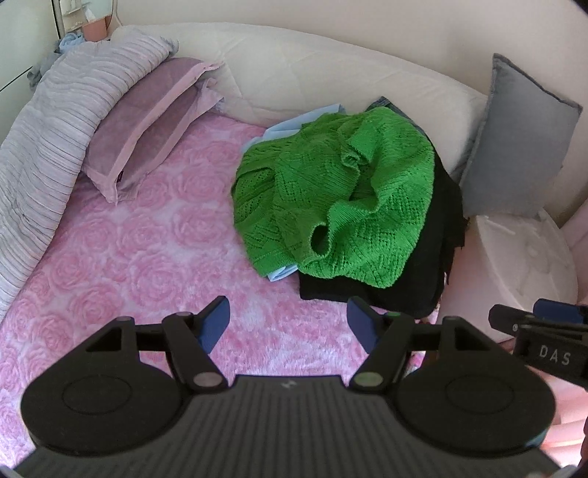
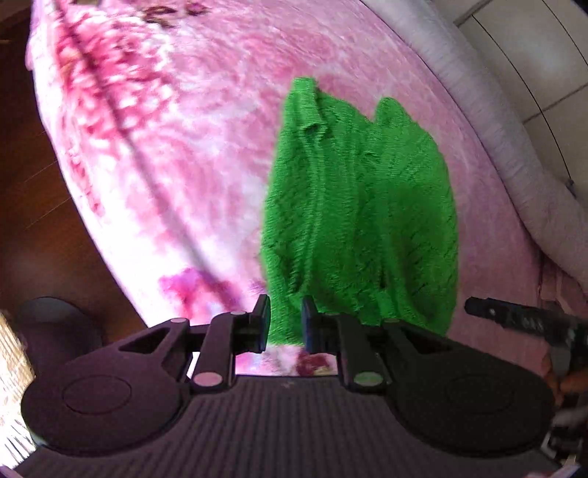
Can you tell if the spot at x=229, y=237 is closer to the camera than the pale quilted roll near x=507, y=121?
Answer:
Yes
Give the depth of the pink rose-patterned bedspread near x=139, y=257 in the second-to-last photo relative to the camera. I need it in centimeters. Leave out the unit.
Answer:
50.8
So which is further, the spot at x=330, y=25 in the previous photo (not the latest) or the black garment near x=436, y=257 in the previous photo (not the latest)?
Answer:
spot at x=330, y=25 in the previous photo (not the latest)
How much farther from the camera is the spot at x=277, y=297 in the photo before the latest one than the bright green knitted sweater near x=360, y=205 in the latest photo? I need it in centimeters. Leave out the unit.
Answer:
22.2
